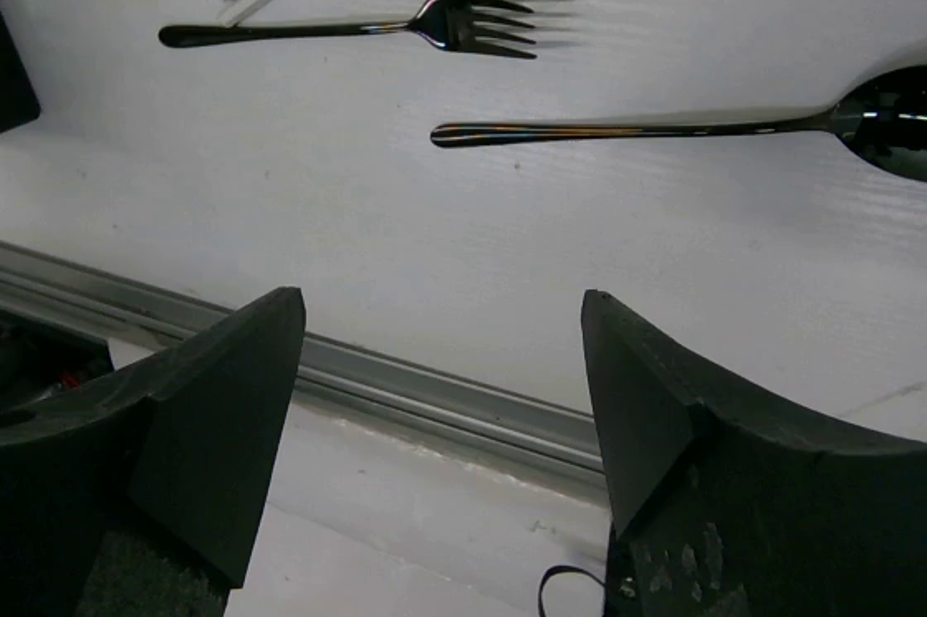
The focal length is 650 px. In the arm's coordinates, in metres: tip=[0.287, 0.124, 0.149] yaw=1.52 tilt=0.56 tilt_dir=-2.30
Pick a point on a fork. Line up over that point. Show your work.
Fork: pixel (368, 27)
Spot straight below the gripper: (601, 112)
Gap right in the picture: about -0.102 m
Gap up in the picture: about 0.022 m
Picture right, in the arm's axes = (cos(yaw), sin(yaw)) = (cos(1.52), sin(1.52)) = (0.051, 0.999)
Picture up, in the arm's axes = (-sin(yaw), cos(yaw)) = (-0.999, 0.051)
Move = gap right * picture right + gap up * picture up = -0.102 * (0.051, 0.999) + 0.022 * (-0.999, 0.051) = (-0.027, -0.101) m
Goal = tip + move = (0.287, 0.124) + (-0.027, -0.101) = (0.260, 0.023) m
Distance to move = sqrt((-0.027)^2 + (-0.101)^2) = 0.105 m
Lined up before moving (within 0.02 m)? 0.105 >= 0.02, so no
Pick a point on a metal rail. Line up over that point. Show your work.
Metal rail: pixel (384, 382)
Spot straight below the gripper: (601, 112)
Gap right in the picture: about -0.116 m
Gap up in the picture: about -0.198 m
Picture right, in the arm's axes = (cos(yaw), sin(yaw)) = (cos(1.52), sin(1.52)) = (0.051, 0.999)
Picture up, in the arm's axes = (-sin(yaw), cos(yaw)) = (-0.999, 0.051)
Move = gap right * picture right + gap up * picture up = -0.116 * (0.051, 0.999) + (-0.198) * (-0.999, 0.051) = (0.192, -0.126) m
Goal = tip + move = (0.287, 0.124) + (0.192, -0.126) = (0.479, -0.002) m
Distance to move = sqrt(0.192^2 + (-0.126)^2) = 0.230 m
Lined up before moving (within 0.02 m)? 0.230 >= 0.02, so no
